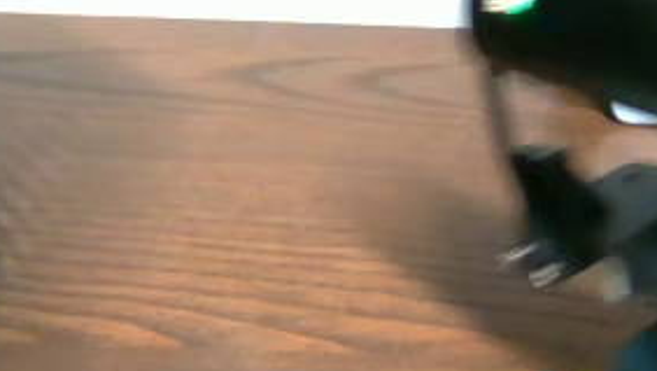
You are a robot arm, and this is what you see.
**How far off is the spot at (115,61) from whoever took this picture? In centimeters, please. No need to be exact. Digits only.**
53

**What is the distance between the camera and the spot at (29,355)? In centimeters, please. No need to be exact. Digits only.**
31

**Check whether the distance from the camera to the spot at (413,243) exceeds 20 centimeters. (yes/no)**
Yes.

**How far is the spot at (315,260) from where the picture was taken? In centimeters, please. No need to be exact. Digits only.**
37

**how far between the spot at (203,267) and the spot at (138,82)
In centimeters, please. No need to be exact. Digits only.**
19

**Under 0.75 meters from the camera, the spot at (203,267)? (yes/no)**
Yes.

